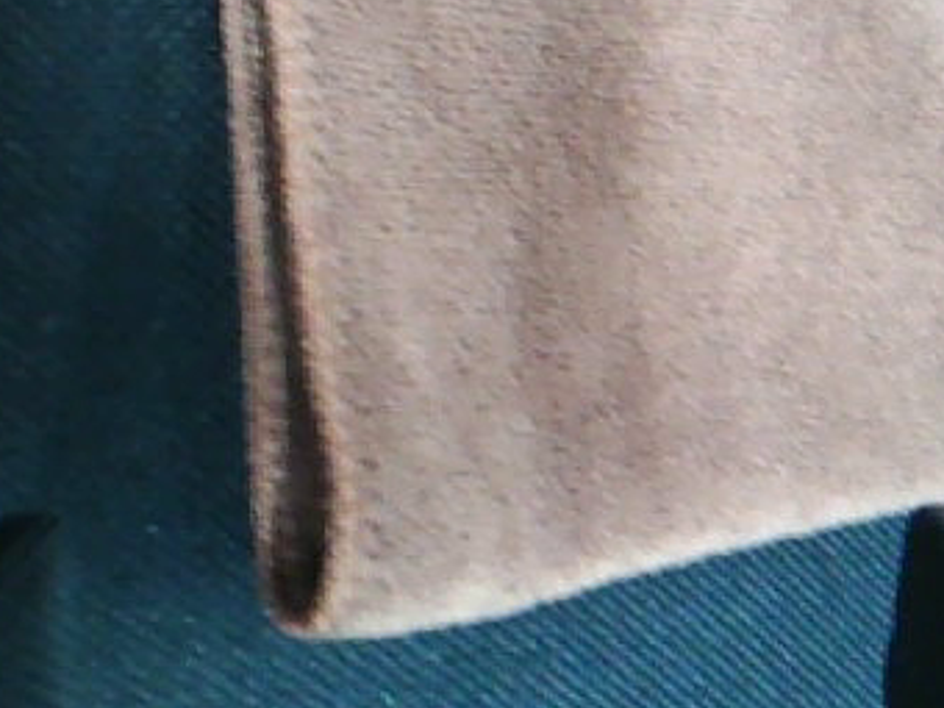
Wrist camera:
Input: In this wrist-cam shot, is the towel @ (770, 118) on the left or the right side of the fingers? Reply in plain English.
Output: Looks like right.
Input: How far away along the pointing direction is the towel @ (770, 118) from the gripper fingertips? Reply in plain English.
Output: I'd say 8.3 cm.
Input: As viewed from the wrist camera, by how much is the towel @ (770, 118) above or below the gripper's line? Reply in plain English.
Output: 2.2 cm up in the wrist view.
